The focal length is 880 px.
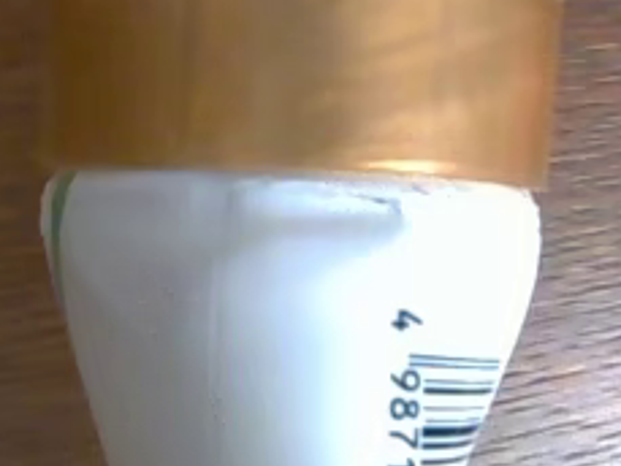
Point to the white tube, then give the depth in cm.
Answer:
(277, 361), 6.0 cm

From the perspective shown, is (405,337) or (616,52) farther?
(616,52)

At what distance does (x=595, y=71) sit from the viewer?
117 mm

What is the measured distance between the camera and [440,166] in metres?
0.064

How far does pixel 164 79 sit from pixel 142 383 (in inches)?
0.85

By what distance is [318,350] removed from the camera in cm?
6.0

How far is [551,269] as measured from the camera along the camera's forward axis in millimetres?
120

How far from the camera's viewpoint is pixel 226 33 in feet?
0.201

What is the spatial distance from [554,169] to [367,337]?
6.5 cm

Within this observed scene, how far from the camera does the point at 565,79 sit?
0.116 meters

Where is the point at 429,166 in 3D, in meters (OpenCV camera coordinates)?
(0.009, -0.005, 0.064)

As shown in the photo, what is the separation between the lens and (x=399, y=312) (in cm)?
6.2

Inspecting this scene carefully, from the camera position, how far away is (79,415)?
0.107 m

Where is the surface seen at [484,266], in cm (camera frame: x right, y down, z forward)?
(1.3, 0.3, 6.6)

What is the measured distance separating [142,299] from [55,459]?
0.181 feet
